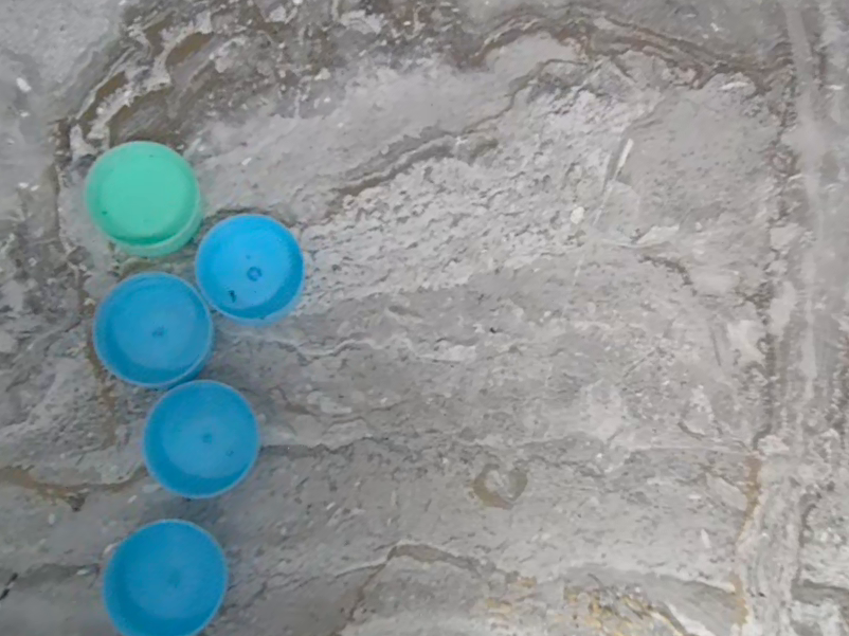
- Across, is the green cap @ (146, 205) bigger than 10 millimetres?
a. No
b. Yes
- b.
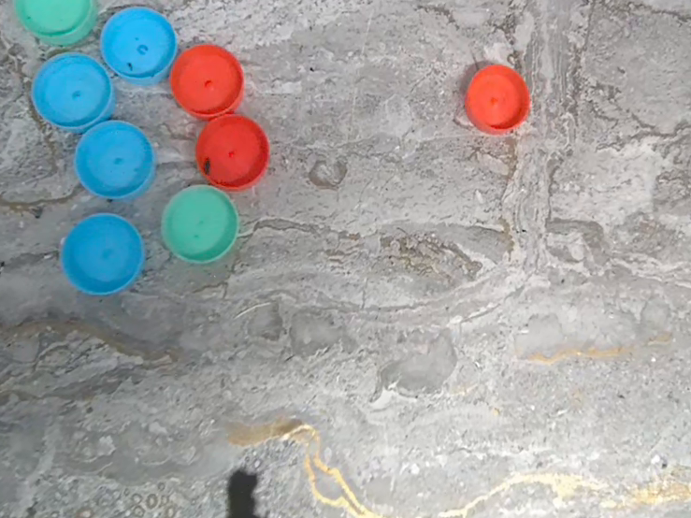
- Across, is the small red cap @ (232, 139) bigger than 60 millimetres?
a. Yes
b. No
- b.
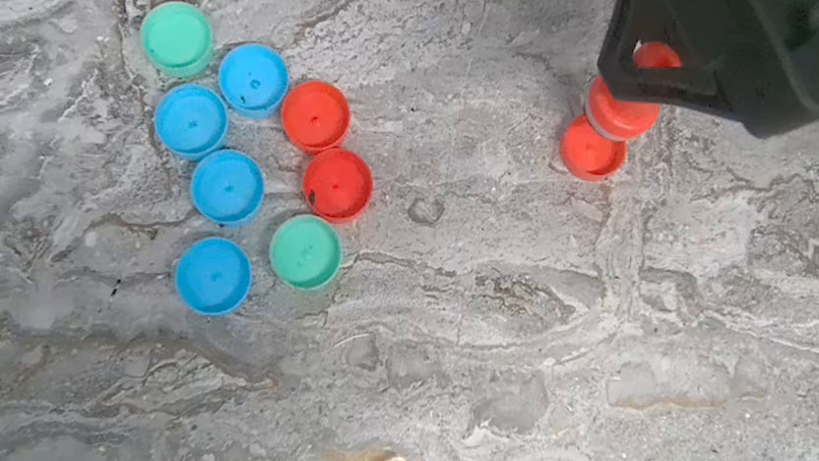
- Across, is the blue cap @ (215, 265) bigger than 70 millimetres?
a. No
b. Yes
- a.
